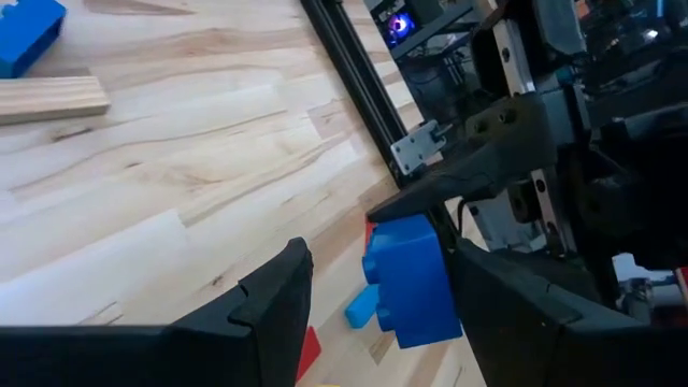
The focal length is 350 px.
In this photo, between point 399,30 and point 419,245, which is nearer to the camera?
point 419,245

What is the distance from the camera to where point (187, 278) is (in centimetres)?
28.3

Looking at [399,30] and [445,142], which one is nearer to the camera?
[445,142]

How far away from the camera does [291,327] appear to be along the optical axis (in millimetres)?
80

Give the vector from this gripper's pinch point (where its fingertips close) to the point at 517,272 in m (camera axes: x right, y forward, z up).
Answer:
(0.029, -0.030, 0.002)

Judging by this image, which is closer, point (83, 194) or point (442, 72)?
point (83, 194)

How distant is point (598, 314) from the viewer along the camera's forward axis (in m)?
0.061

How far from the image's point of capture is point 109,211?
0.258 m

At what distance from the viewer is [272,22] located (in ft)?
1.490

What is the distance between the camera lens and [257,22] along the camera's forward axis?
1.424 feet

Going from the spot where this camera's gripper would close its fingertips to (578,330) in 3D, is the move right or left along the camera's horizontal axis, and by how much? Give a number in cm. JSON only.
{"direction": "right", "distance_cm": 2.7}

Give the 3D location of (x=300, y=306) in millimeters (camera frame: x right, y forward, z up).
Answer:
(-12, 87, -28)

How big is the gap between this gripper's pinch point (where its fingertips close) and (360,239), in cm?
34.1

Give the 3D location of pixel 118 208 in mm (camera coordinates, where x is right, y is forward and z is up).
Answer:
(-174, 263, -9)

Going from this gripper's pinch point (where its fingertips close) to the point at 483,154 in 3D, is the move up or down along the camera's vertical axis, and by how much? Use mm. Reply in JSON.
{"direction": "up", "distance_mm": 36}

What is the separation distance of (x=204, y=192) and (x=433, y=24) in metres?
1.871

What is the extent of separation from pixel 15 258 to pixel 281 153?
24.2 cm

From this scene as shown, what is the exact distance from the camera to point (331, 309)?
38.0 cm

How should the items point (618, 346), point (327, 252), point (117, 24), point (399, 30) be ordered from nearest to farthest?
point (618, 346) → point (117, 24) → point (327, 252) → point (399, 30)

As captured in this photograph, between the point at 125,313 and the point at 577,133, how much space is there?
0.294m

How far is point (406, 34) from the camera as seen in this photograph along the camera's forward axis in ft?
6.435

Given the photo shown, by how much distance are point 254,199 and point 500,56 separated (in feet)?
0.845

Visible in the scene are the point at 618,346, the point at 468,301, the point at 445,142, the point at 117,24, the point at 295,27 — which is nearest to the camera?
the point at 618,346

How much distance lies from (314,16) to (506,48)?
42.9 cm

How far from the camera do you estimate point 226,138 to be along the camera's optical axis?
1.154 feet

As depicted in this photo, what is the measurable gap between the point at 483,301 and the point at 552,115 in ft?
0.301

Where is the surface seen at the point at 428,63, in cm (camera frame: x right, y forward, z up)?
(59.9, 256.1, 97.7)
